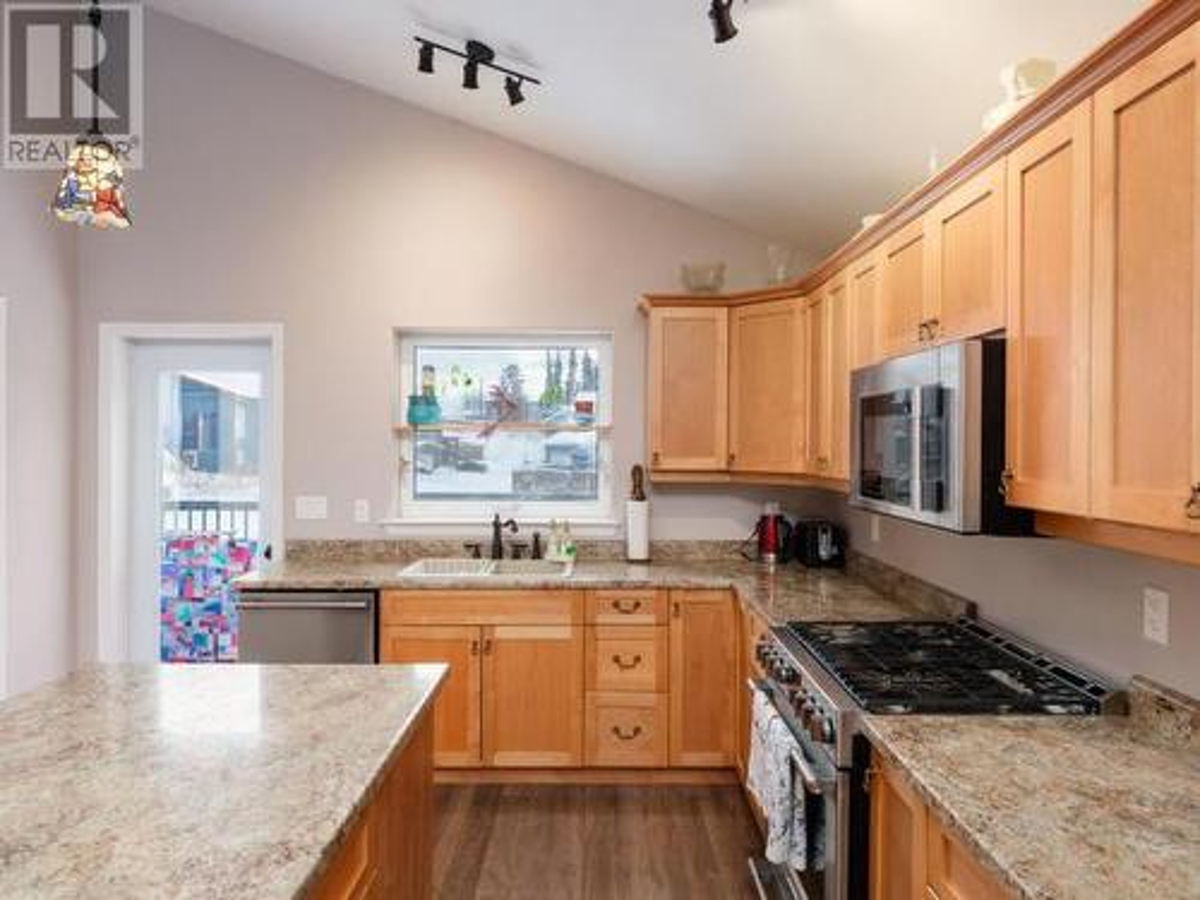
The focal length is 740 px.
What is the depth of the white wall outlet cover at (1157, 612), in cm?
163.4
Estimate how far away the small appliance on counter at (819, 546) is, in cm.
349.8
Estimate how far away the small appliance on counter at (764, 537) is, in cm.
364.3
